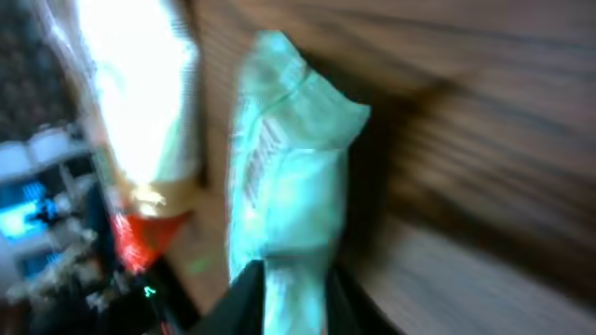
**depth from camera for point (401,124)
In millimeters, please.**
92

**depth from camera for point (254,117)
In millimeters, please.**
95

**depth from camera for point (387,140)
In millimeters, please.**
97

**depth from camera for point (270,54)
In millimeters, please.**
109

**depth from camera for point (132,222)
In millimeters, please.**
238

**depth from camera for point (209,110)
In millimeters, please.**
183

